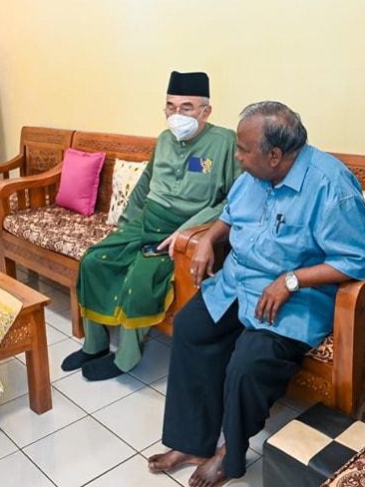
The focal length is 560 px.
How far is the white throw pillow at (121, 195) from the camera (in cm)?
297.9
